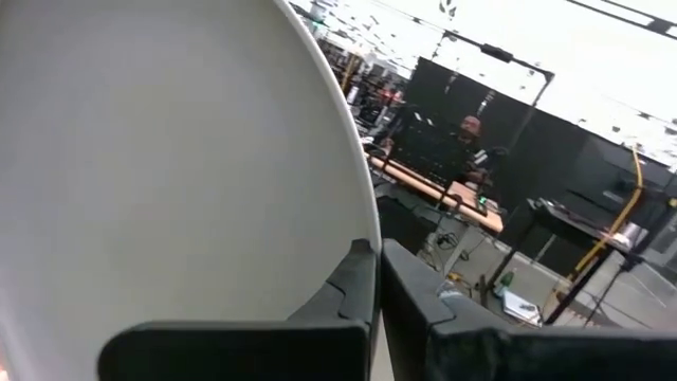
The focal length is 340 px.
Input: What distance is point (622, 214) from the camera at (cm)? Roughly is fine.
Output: 203 centimetres
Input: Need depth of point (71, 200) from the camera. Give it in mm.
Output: 178 millimetres
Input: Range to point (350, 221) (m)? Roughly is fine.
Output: 0.13 metres
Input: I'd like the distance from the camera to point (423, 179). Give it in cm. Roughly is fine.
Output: 235 centimetres
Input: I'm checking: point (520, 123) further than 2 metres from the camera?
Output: yes
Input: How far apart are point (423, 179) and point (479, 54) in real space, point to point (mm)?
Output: 1244 millimetres
